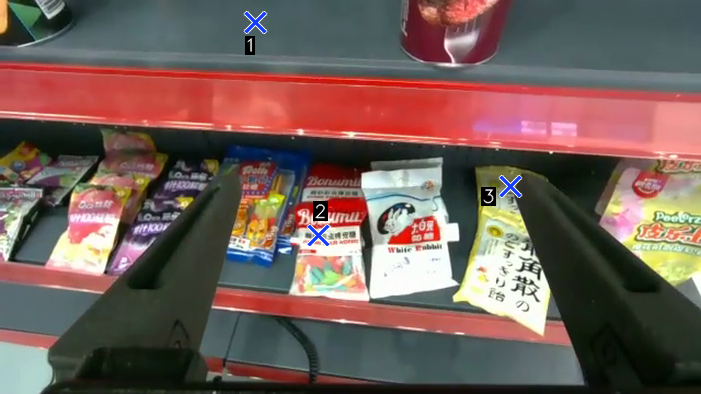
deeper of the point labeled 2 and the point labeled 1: The point labeled 2.
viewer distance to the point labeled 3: 670 mm.
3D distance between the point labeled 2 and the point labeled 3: 369 mm.
